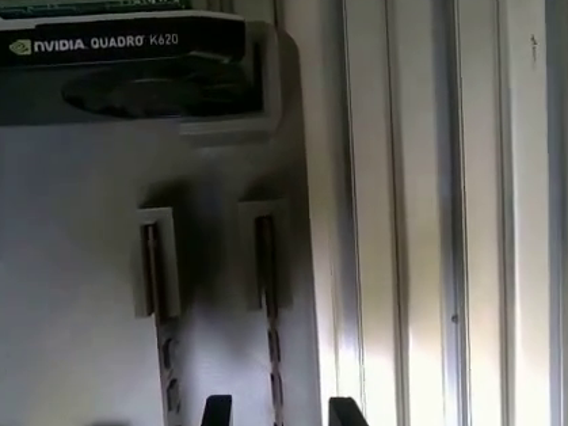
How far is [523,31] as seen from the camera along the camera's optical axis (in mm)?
196

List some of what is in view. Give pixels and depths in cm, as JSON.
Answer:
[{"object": "grey holder", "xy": [140, 280], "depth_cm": 18.6}, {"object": "graphics card", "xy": [56, 65], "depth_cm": 11.4}]

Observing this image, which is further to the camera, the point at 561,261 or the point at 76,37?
the point at 561,261

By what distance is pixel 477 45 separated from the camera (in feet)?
0.64

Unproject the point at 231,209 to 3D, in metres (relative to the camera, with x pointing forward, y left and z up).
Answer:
(0.188, 0.019, 0.001)

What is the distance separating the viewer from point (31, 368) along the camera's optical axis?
18.5cm

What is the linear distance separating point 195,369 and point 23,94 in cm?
10.9

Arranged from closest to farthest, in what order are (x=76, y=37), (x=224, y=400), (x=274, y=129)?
1. (x=76, y=37)
2. (x=224, y=400)
3. (x=274, y=129)

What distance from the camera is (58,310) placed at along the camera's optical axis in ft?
0.61

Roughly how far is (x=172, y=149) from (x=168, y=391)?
85mm

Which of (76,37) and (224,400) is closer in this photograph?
(76,37)

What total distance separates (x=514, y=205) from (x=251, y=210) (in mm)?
96

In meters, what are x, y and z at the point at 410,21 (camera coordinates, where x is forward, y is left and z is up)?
(0.193, -0.043, 0.066)

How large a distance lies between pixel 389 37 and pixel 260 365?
0.408ft

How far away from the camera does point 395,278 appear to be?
0.645ft

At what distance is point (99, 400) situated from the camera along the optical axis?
18.7cm

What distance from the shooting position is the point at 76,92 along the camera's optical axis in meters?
0.13

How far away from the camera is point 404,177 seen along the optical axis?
19.5 cm
